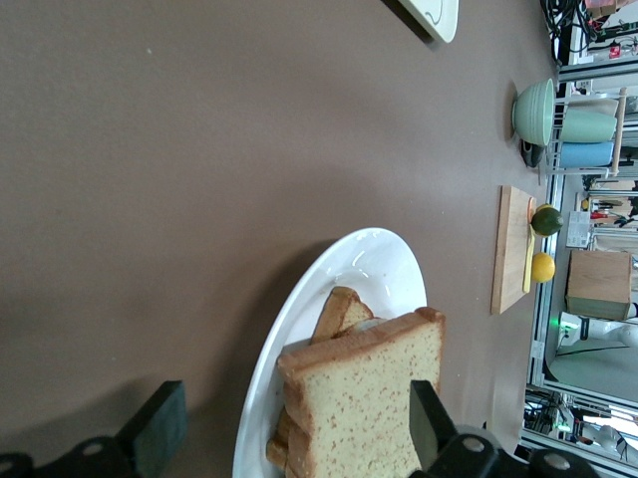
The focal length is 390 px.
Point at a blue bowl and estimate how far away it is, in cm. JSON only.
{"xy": [532, 112], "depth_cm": 68.2}
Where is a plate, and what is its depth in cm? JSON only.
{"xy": [371, 261], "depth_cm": 27.2}
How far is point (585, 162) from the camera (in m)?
0.945
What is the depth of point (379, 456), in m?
0.231
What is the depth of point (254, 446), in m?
0.180
